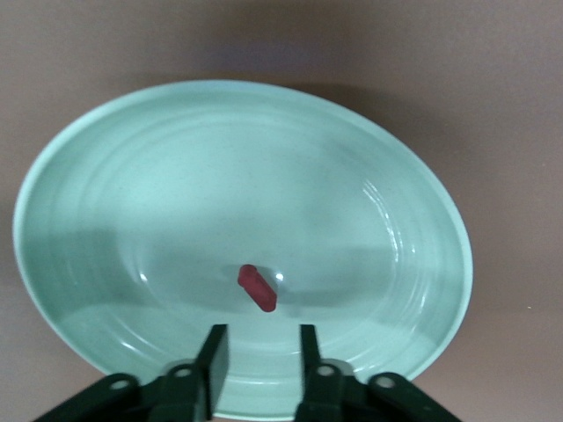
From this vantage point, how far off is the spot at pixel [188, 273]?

0.171 m.

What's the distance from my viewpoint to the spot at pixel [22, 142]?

0.143 m.

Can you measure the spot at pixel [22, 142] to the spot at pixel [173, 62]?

0.077 m.

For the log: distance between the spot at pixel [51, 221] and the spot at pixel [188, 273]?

0.064 m.

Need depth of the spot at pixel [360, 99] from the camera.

0.129 m.

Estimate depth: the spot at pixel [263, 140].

0.129 m.

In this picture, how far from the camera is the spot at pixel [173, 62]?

0.124 m.

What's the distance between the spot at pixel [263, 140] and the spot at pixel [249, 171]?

0.016 m.

